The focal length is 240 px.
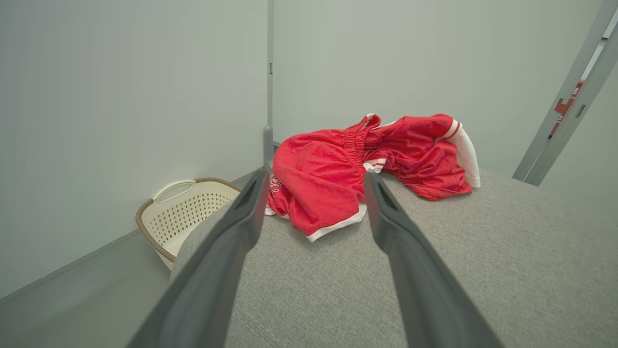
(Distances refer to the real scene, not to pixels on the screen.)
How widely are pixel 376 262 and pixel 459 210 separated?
0.167 metres

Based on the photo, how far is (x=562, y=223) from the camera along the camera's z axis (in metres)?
0.323

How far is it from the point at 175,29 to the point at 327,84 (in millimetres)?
553

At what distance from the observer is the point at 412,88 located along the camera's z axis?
2.550 ft

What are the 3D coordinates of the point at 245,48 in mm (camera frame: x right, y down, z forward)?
(-183, -346, 686)

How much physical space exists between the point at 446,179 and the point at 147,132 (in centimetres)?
63.0

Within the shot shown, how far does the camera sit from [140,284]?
555mm

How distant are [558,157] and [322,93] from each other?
77.5 centimetres

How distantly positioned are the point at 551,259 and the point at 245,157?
0.798 metres

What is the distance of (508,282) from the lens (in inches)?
9.36

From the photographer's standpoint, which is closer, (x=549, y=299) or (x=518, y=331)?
(x=518, y=331)

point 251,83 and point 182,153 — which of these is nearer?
point 182,153

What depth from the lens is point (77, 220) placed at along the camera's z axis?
1.628 feet

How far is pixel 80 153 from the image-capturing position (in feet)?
1.521

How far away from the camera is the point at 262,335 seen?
0.668 feet

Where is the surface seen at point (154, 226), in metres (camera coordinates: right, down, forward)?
(-0.414, 0.161, 0.623)

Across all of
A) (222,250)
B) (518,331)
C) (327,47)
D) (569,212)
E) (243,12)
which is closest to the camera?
(222,250)

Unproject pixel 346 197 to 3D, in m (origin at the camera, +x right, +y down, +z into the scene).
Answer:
(0.045, 0.037, 0.277)

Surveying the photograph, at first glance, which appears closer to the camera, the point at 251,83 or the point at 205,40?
the point at 205,40

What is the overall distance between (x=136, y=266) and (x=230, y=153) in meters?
0.404

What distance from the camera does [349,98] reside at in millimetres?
903

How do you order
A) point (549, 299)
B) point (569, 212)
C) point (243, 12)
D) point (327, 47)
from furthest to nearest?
point (327, 47) → point (243, 12) → point (569, 212) → point (549, 299)

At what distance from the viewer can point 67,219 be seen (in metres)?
0.481
